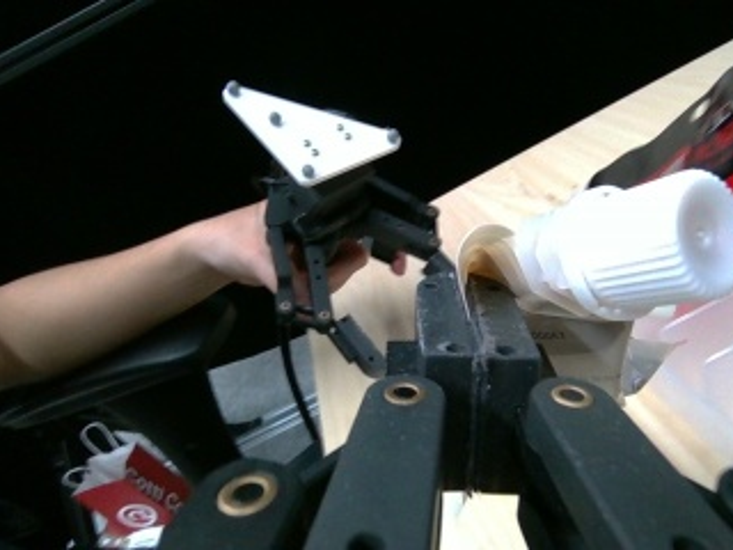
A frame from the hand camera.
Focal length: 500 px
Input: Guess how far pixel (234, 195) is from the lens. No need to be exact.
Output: 115 centimeters.
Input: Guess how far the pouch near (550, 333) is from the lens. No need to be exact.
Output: 12 centimeters.
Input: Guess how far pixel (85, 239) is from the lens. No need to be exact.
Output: 117 centimeters.
